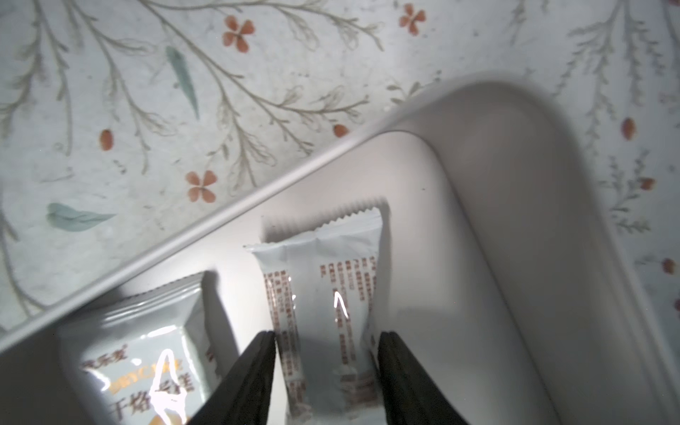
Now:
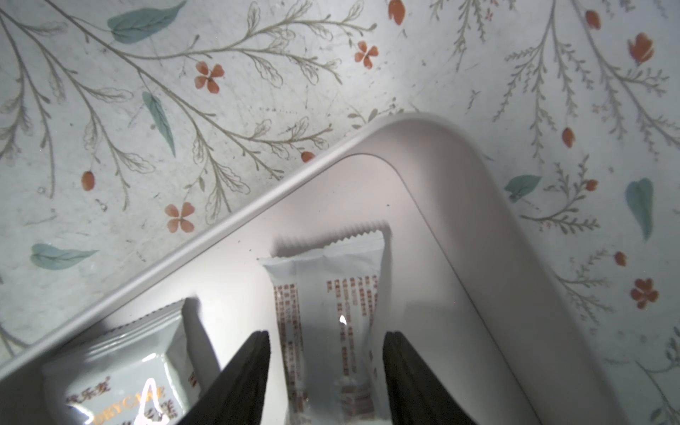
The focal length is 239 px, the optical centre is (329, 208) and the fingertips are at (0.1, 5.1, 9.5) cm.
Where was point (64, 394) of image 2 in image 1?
[81, 358]
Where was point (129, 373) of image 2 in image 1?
[146, 342]
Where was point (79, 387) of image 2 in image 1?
[95, 353]
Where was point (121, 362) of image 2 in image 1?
[138, 331]
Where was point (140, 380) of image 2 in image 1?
[157, 351]
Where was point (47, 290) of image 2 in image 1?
[63, 252]
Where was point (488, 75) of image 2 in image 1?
[547, 52]
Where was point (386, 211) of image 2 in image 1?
[418, 194]
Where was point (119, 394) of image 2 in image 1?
[135, 363]
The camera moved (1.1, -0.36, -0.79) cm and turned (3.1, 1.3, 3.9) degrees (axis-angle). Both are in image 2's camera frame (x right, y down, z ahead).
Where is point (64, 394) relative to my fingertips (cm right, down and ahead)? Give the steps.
Match in image 1: (81, 358)
Lens distortion: small
With the camera's turn undone = (81, 358) rotated by (-3.1, -1.3, -3.9) degrees = (71, 399)
Shift in x = 71 - 64 = 7 px, too small to triangulate
Depth ≈ 9.0 cm
Right of the camera ≈ -10.0 cm
Down from the camera ≈ 6.6 cm
From the fingertips = (right, down, depth) - fingertips = (-10.0, 6.6, 9.0) - (0.1, 5.1, 9.5) = (-10.1, 1.5, -0.5) cm
Between the fingers? no
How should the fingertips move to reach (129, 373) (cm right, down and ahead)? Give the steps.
Match in image 1: (146, 342)
Lens distortion: small
With the camera's turn undone = (146, 342) rotated by (-3.1, -1.3, -3.9) degrees = (141, 375)
Shift in x = 141 - 129 = 12 px
Pixels from centre = 141 - 329 = -188 px
Depth = (focal length × move right - pixels from centre × move ahead) / shift = (239 × 1.1 - (-188) × (-0.79)) / 12 = (262.9 - 148.52) / 12 = 114.38 / 12 = 9.5 cm
Right of the camera ≈ -8.0 cm
Down from the camera ≈ 6.2 cm
From the fingertips = (right, down, depth) - fingertips = (-8.0, 6.2, 9.5) - (0.1, 5.1, 9.5) = (-8.1, 1.1, 0.0) cm
Between the fingers? no
